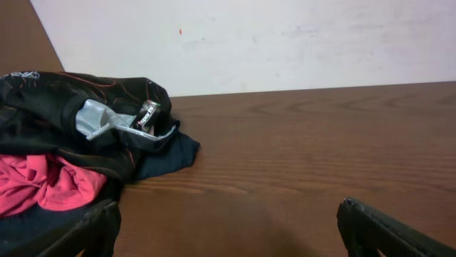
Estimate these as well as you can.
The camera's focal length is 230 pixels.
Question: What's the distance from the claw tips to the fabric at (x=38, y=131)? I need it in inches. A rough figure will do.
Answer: Approx. 11 inches.

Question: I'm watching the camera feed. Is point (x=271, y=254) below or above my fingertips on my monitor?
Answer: Below.

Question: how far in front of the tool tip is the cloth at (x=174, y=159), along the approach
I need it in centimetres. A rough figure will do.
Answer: Approx. 24 centimetres.

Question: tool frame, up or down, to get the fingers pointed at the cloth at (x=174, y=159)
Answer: Down.

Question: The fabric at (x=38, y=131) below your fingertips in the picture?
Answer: No.

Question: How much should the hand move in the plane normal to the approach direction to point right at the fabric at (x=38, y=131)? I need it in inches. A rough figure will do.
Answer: Left 9 inches / down 2 inches.

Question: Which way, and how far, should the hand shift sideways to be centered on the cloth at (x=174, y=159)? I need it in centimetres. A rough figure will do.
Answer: Left 9 centimetres.

